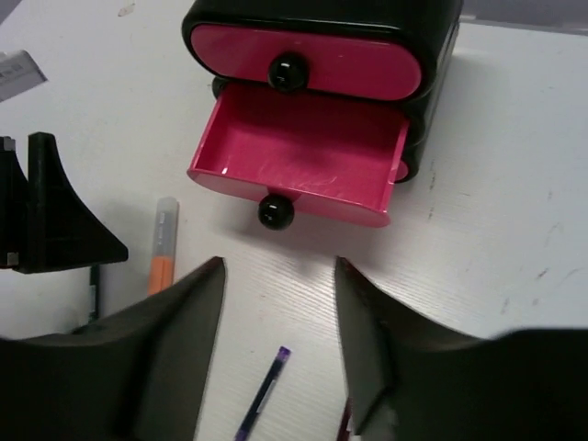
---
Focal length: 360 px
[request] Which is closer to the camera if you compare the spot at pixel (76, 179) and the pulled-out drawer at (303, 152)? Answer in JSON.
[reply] {"estimate": "pulled-out drawer at (303, 152)"}
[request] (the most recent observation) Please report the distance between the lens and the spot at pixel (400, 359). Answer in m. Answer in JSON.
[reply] {"estimate_m": 0.057}
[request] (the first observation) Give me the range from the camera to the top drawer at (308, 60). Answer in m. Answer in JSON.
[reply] {"estimate_m": 0.253}
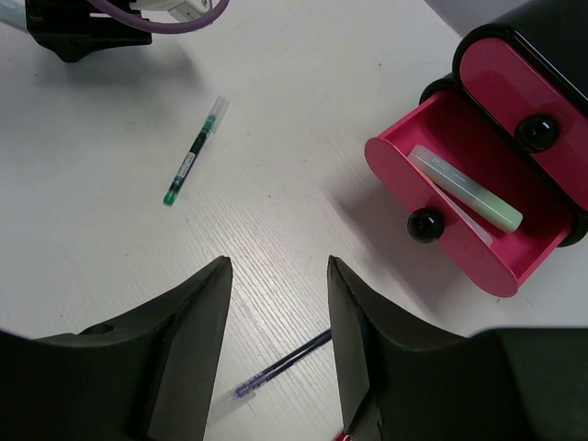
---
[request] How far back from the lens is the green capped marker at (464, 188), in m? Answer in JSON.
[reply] {"estimate_m": 0.331}
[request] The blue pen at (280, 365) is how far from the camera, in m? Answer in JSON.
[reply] {"estimate_m": 0.317}
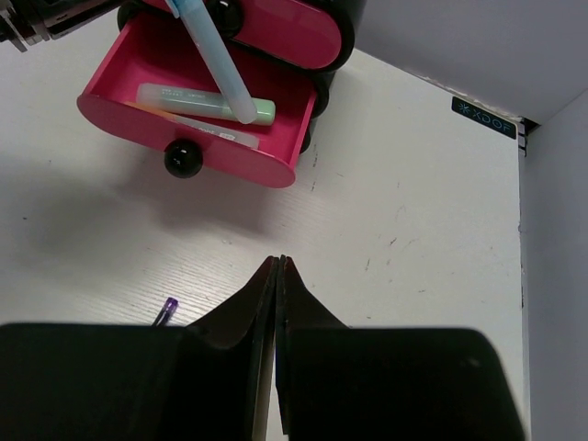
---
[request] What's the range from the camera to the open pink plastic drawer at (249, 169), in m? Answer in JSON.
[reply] {"estimate_m": 0.293}
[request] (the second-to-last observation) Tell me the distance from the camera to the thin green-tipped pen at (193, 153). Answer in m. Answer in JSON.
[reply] {"estimate_m": 0.373}
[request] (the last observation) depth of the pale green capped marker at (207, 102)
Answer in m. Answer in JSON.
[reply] {"estimate_m": 0.309}
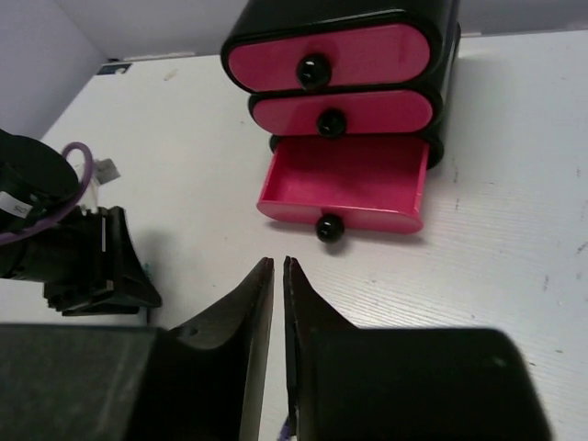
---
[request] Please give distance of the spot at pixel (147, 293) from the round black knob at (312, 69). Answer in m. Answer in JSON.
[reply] {"estimate_m": 0.284}
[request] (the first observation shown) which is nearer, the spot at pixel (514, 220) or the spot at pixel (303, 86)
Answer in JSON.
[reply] {"estimate": "spot at pixel (303, 86)"}
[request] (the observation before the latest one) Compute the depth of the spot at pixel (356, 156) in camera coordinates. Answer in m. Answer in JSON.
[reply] {"estimate_m": 0.439}
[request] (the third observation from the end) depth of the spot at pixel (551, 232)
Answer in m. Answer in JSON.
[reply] {"estimate_m": 0.319}
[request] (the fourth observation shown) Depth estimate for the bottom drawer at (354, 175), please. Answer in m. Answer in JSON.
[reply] {"estimate_m": 0.412}
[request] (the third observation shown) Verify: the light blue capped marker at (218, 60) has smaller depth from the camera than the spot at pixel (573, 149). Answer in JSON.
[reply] {"estimate": true}
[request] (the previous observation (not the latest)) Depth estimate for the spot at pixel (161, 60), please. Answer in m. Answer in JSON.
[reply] {"estimate_m": 0.326}
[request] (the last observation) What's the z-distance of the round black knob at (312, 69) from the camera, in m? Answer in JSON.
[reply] {"estimate_m": 0.293}
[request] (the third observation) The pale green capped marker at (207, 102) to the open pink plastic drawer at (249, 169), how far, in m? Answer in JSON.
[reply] {"estimate_m": 0.073}
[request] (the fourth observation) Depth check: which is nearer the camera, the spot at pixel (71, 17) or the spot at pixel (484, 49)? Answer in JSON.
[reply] {"estimate": "spot at pixel (484, 49)"}
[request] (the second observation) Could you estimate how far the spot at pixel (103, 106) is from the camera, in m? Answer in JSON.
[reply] {"estimate_m": 0.378}
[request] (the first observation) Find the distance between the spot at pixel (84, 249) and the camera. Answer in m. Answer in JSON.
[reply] {"estimate_m": 0.291}
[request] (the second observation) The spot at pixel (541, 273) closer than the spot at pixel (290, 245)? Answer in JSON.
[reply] {"estimate": false}
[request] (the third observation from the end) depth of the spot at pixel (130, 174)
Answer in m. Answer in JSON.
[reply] {"estimate_m": 0.356}
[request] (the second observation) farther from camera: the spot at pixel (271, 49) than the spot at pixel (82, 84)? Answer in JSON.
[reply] {"estimate": true}
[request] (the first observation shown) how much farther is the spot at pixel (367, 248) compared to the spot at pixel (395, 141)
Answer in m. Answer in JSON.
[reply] {"estimate_m": 0.061}
